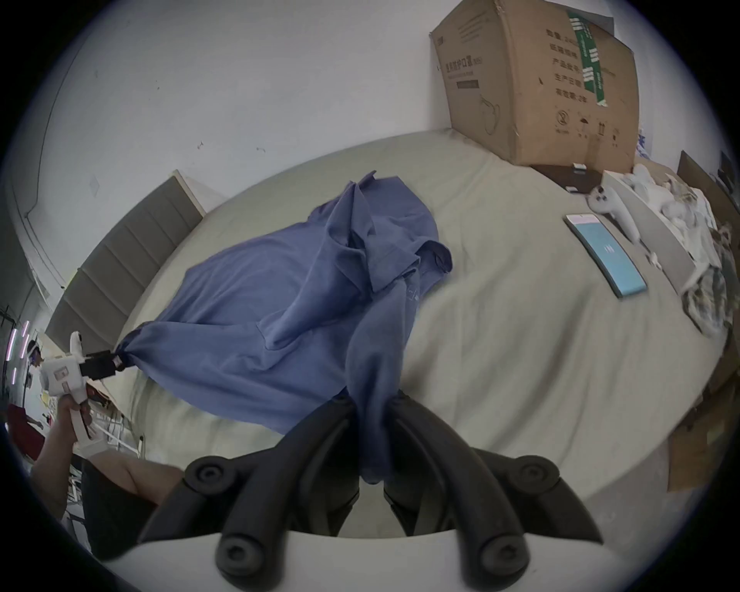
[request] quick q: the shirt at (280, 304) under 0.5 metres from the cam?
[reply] Yes
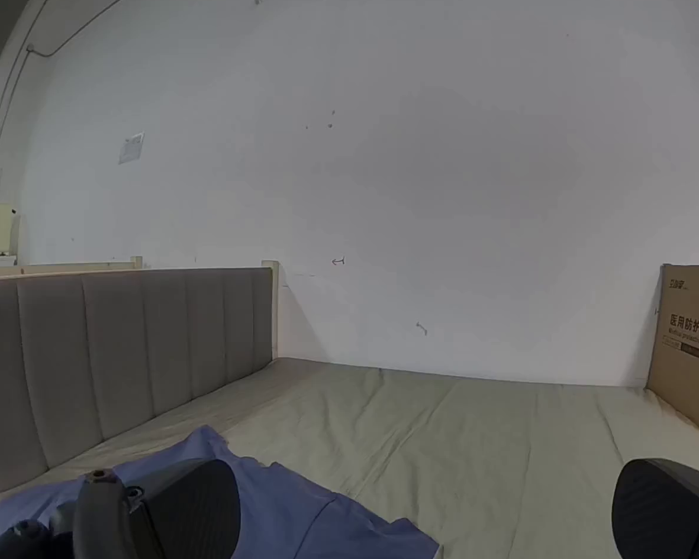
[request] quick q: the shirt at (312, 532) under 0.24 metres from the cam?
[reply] No
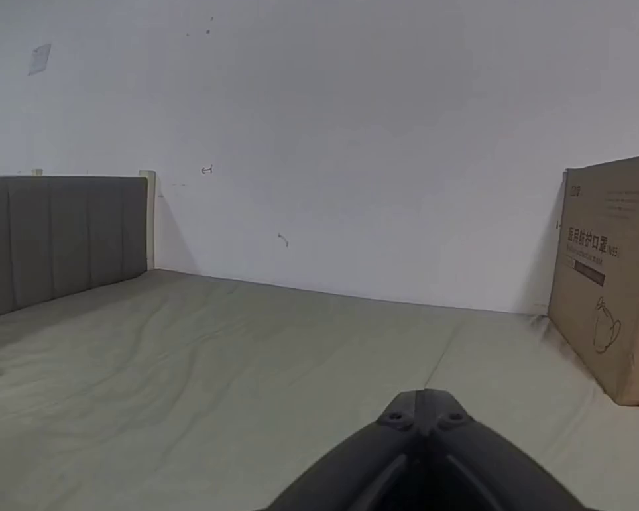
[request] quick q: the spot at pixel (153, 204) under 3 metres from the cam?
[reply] Yes
